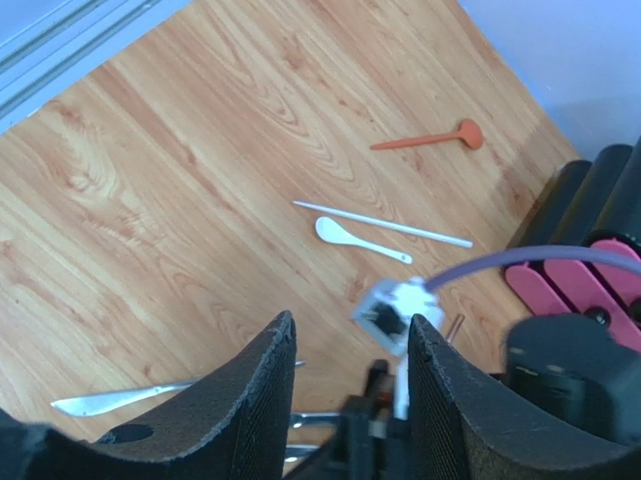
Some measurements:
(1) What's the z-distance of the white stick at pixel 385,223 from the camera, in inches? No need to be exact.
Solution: 25 in
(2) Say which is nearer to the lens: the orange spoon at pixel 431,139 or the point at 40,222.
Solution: the point at 40,222
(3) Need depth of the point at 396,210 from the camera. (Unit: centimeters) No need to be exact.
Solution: 64 cm
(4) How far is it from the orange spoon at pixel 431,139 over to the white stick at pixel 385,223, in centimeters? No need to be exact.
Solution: 14 cm
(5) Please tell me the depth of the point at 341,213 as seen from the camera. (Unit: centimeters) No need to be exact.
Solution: 61 cm
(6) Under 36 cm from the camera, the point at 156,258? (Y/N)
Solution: N
